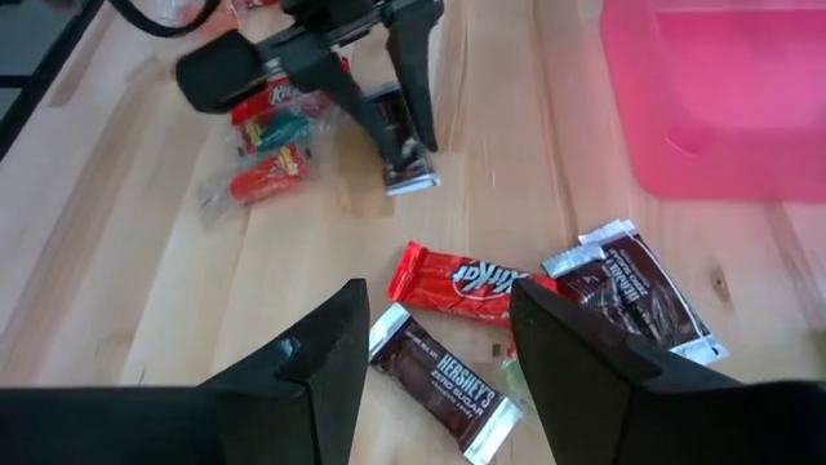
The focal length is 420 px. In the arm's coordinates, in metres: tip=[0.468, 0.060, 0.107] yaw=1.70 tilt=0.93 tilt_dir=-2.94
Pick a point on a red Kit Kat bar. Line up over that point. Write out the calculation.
Red Kit Kat bar: at (445, 283)
Where the gripper would land: (454, 385)
Error right in the picture ≈ -0.002 m
Error up in the picture ≈ 0.048 m
Picture right, in the arm's axes = (cos(yaw), sin(yaw)) = (cos(1.70), sin(1.70)) = (-0.129, 0.992)
Picture up, in the arm's axes = (-sin(yaw), cos(yaw)) = (-0.992, -0.129)
Move = error right * picture right + error up * picture up = -0.002 * (-0.129, 0.992) + 0.048 * (-0.992, -0.129) = (-0.047, -0.008) m
Goal = tip + move = (0.468, 0.060) + (-0.047, -0.008) = (0.421, 0.052) m
Length of the move = sqrt((-0.047)^2 + (-0.008)^2) = 0.048 m
Lined up already (within 0.02 m)? 0.048 >= 0.02, so no
